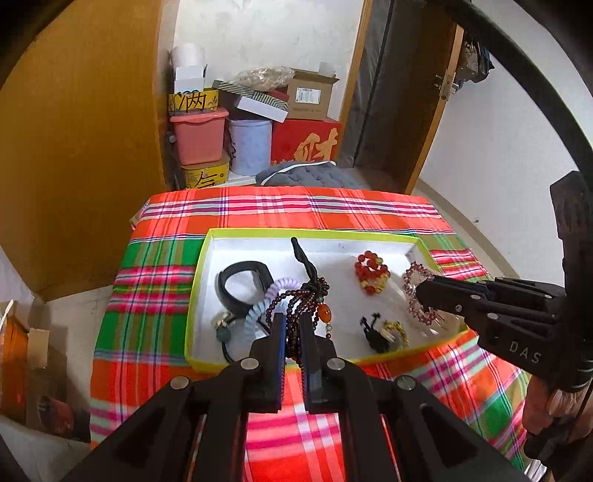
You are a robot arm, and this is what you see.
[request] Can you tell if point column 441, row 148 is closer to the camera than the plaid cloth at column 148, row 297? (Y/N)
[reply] N
